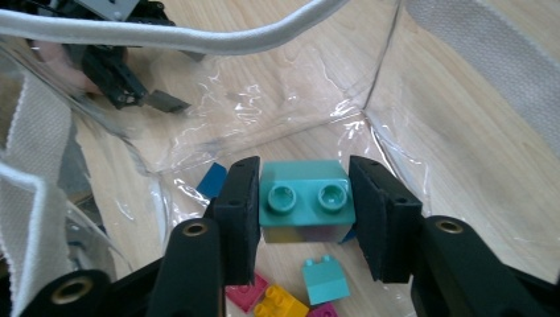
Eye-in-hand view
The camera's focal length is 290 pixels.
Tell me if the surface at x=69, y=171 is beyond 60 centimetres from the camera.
no
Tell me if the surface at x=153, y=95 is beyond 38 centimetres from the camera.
no
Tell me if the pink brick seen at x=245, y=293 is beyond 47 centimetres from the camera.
no
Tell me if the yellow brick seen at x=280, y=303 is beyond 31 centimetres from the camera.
no
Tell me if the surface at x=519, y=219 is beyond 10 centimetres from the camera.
yes
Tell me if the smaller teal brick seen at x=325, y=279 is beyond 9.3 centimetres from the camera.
yes
